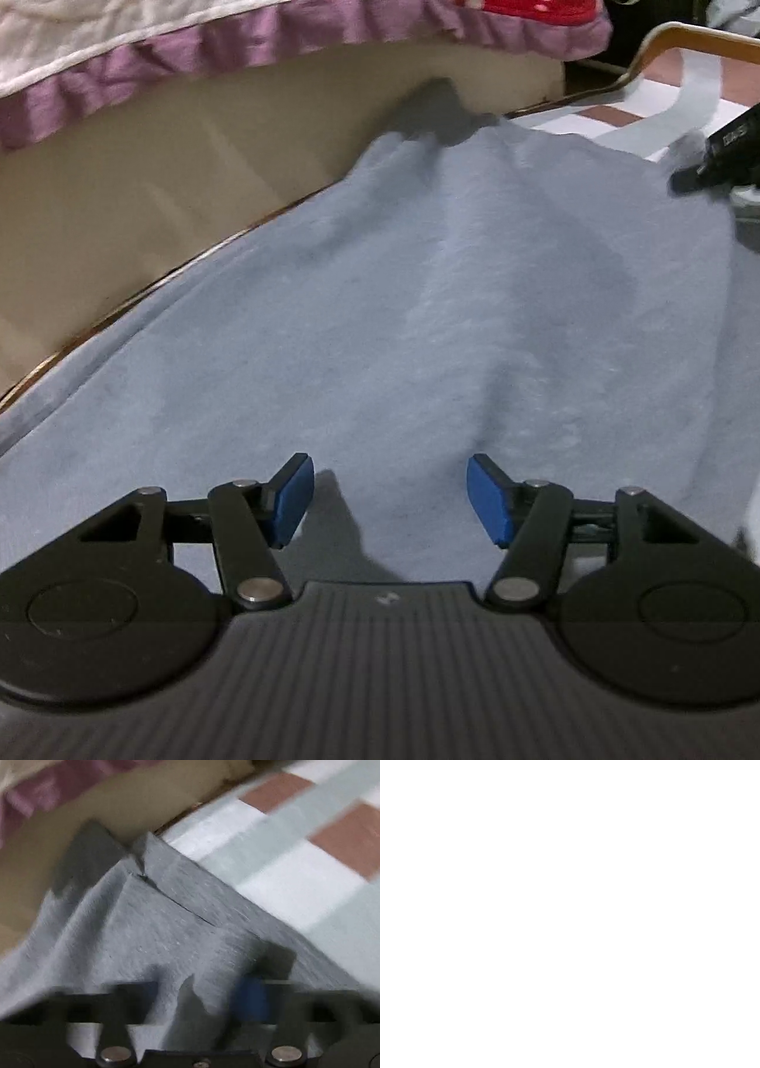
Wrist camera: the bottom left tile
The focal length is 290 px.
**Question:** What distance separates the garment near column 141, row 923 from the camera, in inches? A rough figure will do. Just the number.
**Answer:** 9

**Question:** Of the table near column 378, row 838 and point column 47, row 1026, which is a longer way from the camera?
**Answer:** table near column 378, row 838

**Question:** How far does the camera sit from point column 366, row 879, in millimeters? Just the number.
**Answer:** 167

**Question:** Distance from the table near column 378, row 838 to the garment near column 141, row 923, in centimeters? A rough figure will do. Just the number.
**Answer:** 20

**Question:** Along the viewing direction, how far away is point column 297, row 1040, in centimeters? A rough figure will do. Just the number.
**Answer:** 6

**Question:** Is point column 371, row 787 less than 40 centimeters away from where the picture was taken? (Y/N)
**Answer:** Y.

